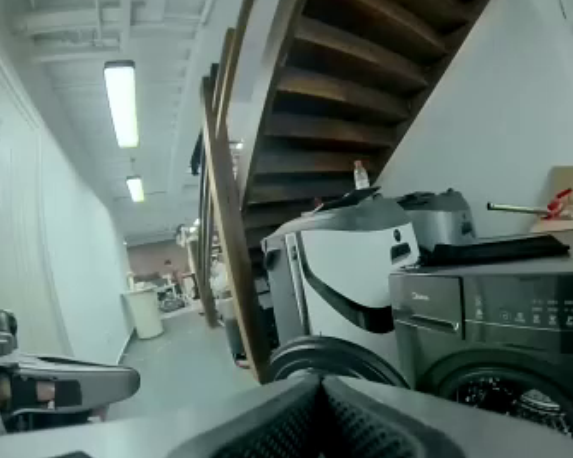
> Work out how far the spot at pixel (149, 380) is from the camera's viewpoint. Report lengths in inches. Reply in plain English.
The depth of the spot at pixel (149, 380) is 90 in.
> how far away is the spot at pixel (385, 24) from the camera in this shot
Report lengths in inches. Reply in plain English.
The spot at pixel (385, 24) is at a depth of 52 in.
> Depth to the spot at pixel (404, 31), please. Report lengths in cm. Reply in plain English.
The spot at pixel (404, 31) has a depth from the camera of 139 cm.
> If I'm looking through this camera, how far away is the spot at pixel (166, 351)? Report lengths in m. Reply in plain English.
The estimated depth of the spot at pixel (166, 351) from the camera is 3.07 m.
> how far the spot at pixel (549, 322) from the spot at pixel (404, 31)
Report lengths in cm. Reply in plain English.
Measured point to point, the spot at pixel (549, 322) and the spot at pixel (404, 31) are 187 cm apart.
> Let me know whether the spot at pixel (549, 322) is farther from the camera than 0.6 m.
No.
